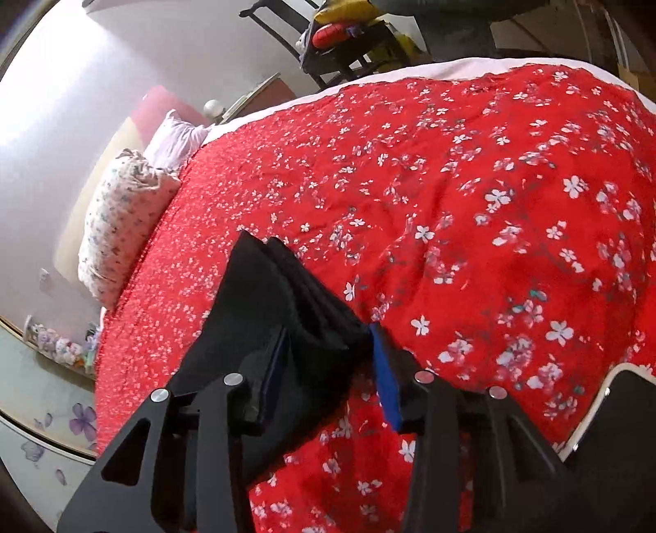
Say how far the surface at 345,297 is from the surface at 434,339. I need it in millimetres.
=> Best guess: 54 millimetres.
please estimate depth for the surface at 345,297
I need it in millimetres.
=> Roughly 134 millimetres from the viewpoint.
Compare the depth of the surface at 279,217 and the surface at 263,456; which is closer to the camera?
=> The surface at 263,456, by the look of it.
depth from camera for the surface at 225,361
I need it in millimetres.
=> I'd say 154 millimetres.
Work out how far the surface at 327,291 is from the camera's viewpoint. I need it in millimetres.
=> Depth: 140 millimetres.
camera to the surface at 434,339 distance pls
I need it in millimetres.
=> I'd say 96 millimetres.
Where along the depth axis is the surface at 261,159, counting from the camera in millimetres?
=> Roughly 333 millimetres.
